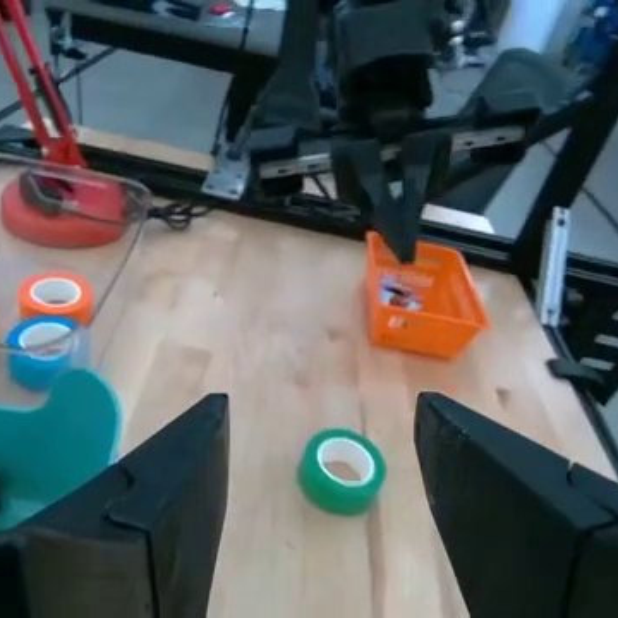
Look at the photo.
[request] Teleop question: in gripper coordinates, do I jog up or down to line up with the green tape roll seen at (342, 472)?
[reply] You'd move down.
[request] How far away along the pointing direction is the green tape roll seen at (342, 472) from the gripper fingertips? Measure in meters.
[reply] 0.245 m from the fingertips.
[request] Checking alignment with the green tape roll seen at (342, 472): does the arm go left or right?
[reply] Confirmed: right.
